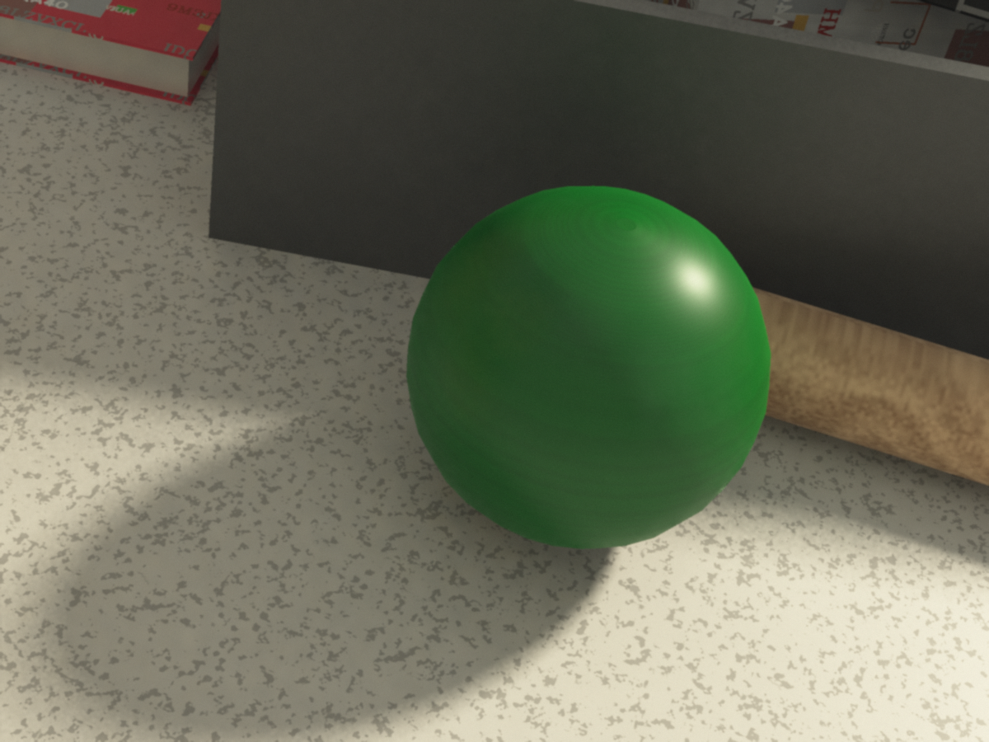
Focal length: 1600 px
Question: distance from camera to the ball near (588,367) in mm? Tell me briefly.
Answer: The z-distance from the camera to the ball near (588,367) is 262 mm.

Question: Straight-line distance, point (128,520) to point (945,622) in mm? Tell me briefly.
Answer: distance from point (128,520) to point (945,622) is roughly 157 mm

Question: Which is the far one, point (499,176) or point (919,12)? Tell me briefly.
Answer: Between point (919,12) and point (499,176), the one that lies farther from the camera is point (919,12).

